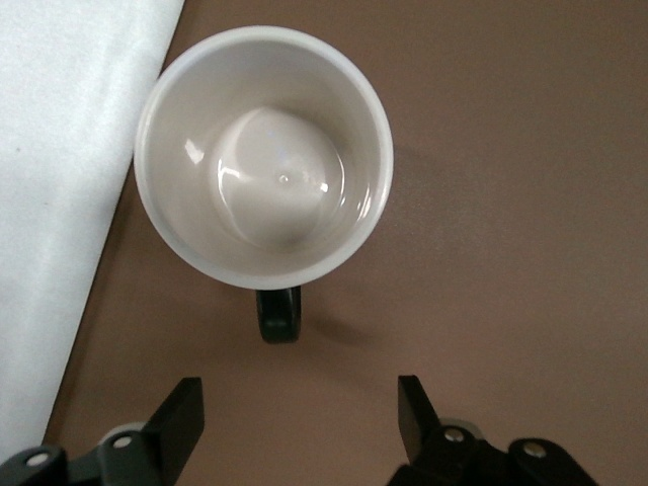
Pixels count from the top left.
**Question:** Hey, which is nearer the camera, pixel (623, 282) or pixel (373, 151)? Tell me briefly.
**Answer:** Pixel (373, 151) is nearer the lens.

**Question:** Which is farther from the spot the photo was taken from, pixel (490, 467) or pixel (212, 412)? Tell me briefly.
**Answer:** Pixel (212, 412), I'd say.

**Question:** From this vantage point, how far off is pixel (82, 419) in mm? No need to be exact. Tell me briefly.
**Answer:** It's about 237 millimetres away.

